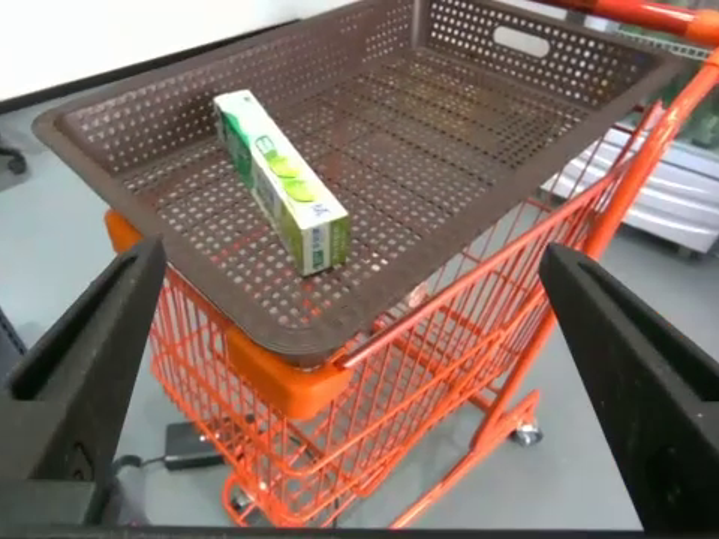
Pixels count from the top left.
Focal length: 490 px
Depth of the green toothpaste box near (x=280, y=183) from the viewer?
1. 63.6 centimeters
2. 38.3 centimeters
2
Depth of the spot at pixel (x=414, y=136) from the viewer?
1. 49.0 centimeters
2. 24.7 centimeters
1
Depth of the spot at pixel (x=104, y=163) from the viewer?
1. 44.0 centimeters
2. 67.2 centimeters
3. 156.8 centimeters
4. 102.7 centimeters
1
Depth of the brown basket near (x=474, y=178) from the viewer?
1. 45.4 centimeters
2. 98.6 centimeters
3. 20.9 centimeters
1
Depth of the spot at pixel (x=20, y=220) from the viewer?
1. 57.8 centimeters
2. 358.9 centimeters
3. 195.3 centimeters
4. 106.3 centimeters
3
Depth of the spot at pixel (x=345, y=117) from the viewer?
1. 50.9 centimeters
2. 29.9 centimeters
1
